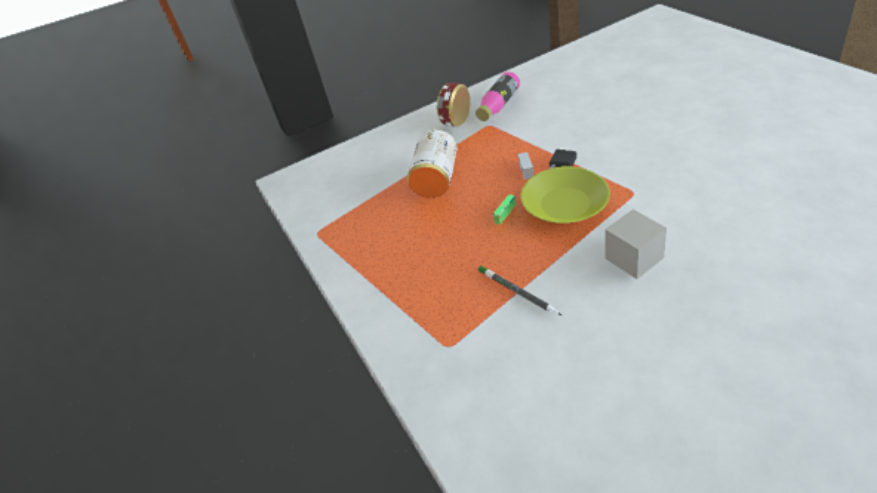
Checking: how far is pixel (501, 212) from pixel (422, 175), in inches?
6.0

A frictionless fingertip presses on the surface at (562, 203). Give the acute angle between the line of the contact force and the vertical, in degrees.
0

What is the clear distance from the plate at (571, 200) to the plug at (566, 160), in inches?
0.5

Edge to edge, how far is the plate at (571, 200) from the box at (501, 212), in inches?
0.5

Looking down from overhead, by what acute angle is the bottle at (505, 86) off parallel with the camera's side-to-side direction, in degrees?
61

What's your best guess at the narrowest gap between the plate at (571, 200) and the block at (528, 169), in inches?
0.9

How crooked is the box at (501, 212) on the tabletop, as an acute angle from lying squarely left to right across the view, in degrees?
56

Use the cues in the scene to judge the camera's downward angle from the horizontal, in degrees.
43

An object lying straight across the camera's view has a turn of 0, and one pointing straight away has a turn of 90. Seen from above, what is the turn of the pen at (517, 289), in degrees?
45

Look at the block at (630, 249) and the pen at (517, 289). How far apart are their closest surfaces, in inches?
4.7

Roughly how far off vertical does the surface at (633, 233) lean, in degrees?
90

